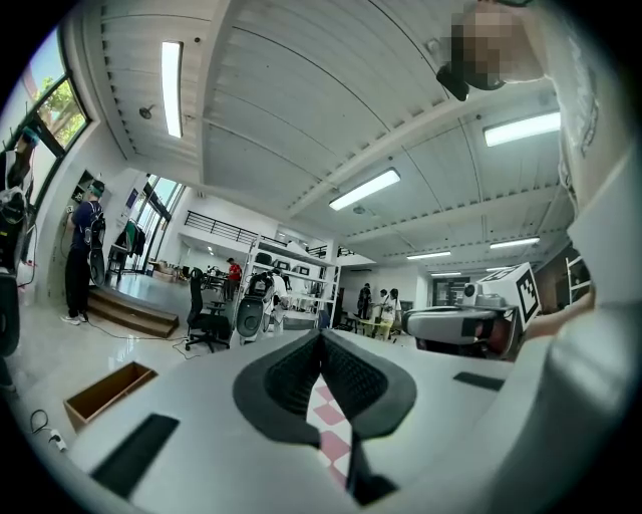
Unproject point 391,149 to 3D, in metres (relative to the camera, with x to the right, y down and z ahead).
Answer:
(0.804, -1.192, 1.388)

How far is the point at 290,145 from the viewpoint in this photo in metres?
1.732

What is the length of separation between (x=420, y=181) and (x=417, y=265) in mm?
4308

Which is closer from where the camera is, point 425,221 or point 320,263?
point 425,221

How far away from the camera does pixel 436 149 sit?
132.1 cm

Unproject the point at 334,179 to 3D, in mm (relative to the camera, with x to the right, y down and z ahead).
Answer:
(216, -1112, 2050)

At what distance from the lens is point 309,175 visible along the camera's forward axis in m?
2.277

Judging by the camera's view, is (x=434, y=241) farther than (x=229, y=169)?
Yes

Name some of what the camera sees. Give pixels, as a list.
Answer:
- wooden box (105, 393)

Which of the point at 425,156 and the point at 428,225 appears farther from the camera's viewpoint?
the point at 428,225

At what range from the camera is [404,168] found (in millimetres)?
1750

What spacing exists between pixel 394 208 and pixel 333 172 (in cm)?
141.0

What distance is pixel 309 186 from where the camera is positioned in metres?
2.534

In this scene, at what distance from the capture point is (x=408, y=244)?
402.8cm

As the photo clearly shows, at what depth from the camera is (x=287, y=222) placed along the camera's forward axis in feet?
11.768

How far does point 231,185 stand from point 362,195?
2602mm

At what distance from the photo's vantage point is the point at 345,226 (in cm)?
378.7

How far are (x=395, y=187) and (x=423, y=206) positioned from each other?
772mm
